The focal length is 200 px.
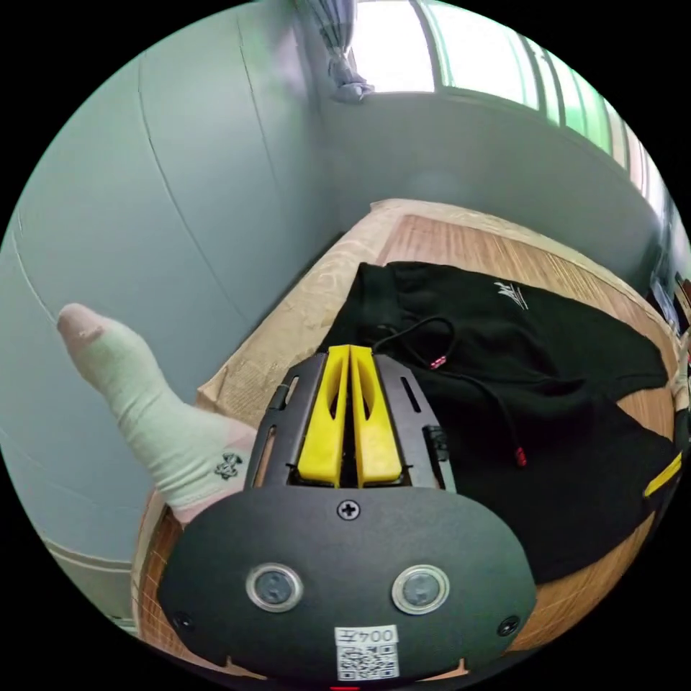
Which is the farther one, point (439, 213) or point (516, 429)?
point (439, 213)

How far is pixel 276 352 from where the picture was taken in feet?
0.882

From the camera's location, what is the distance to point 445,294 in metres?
0.321

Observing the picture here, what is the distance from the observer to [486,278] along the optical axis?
342mm

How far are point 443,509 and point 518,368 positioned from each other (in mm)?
293

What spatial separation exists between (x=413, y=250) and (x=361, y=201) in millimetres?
1434

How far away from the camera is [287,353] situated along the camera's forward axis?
0.268 m

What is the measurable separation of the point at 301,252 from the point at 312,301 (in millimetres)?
1223

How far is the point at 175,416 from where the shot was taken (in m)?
0.129

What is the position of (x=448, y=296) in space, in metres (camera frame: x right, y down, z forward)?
(0.174, -0.095, 0.318)

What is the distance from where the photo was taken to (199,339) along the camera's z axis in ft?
2.650

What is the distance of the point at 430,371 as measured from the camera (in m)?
0.217

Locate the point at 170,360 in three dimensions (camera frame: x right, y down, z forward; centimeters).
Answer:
(-77.9, 3.6, 68.2)

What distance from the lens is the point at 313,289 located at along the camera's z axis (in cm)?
33.5

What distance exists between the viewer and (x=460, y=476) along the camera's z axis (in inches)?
6.44

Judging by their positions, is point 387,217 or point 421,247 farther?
point 387,217

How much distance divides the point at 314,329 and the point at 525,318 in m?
0.369

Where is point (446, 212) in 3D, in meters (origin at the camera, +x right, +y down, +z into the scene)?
(0.356, -0.505, 0.578)

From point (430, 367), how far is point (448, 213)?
67.5cm

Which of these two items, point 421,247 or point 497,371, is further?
point 421,247

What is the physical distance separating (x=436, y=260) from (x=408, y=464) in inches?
18.10

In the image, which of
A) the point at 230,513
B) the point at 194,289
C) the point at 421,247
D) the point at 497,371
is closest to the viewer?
the point at 230,513

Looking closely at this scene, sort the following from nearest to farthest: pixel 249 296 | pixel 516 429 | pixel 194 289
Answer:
pixel 516 429 → pixel 194 289 → pixel 249 296
